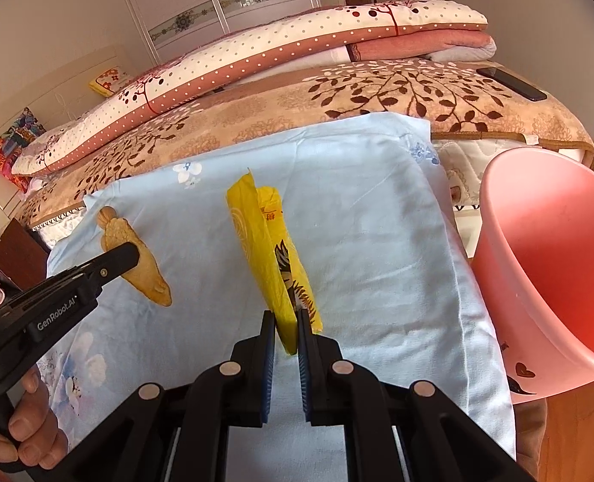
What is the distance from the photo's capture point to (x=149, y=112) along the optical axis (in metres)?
0.559

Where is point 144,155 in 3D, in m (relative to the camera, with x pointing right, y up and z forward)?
(-0.293, 0.170, 0.432)

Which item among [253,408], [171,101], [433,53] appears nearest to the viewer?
[253,408]

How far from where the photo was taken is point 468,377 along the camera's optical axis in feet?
0.337

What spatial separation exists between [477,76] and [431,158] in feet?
1.088

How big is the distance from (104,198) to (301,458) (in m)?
0.430

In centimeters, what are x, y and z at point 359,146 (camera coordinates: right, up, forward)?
(6.8, 10.2, 26.7)

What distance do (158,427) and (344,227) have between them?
0.186 metres

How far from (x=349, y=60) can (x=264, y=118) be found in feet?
0.938

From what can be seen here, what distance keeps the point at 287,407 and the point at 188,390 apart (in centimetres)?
8.5

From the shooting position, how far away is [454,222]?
191mm

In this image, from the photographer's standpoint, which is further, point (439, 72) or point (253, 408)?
point (439, 72)

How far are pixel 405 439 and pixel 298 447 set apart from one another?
3.21 inches

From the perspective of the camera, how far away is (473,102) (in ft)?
0.967

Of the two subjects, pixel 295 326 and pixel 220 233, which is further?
pixel 220 233

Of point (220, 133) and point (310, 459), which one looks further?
point (220, 133)

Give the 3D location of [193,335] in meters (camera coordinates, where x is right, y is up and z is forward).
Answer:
(-0.075, -0.069, 0.173)

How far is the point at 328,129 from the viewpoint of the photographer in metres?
0.295

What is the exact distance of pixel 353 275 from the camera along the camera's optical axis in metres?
0.178

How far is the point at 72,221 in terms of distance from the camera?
553 mm

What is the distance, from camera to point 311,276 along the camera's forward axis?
18.6 centimetres

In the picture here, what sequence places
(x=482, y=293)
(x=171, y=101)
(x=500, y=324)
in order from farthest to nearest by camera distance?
(x=171, y=101) → (x=482, y=293) → (x=500, y=324)

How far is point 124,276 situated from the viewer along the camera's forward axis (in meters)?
0.156
